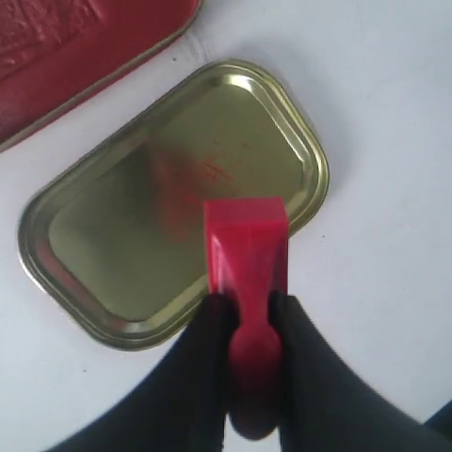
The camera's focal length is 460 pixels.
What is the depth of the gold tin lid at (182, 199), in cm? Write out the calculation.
True span: about 13.5 cm
Edge pixels: (59, 302), (294, 106)
Apparent span = sqrt((294 - 59)^2 + (302 - 106)^2) = 306 px
Depth = focal length * true span / apparent span = 460 * 13.5 / 306 = 20.3 cm
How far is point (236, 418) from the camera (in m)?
0.097
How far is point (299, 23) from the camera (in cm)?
21.4
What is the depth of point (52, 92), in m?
0.182
